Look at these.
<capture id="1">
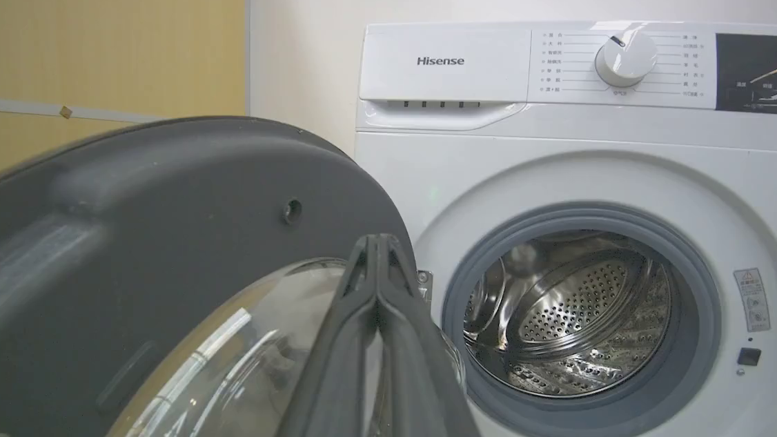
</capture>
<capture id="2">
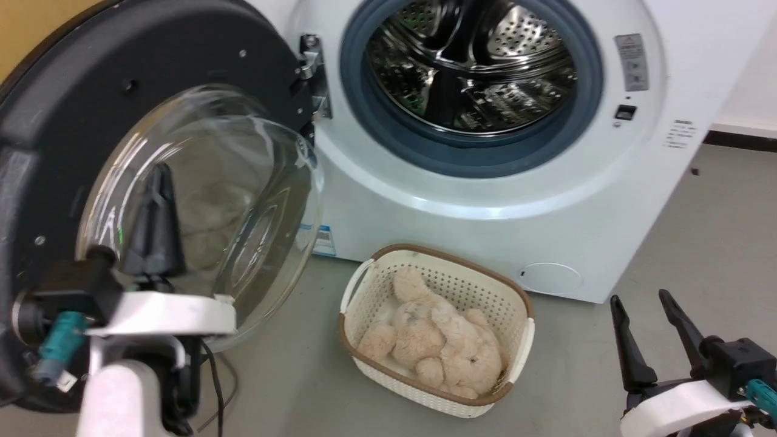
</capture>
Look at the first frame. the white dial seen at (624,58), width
6.4 cm.
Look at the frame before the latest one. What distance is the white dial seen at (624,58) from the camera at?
35.3 cm.
